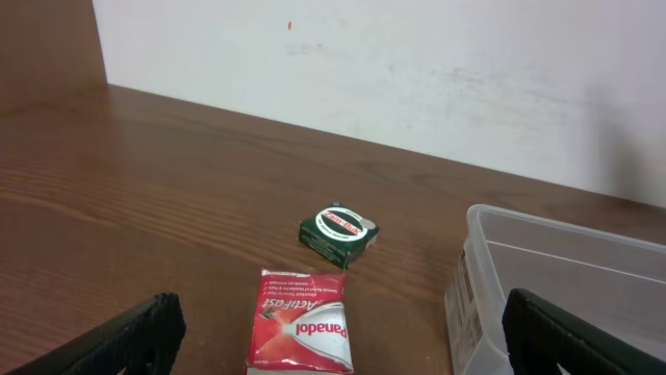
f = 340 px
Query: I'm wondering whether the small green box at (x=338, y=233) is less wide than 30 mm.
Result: No.
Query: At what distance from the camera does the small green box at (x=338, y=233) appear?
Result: 343 mm.
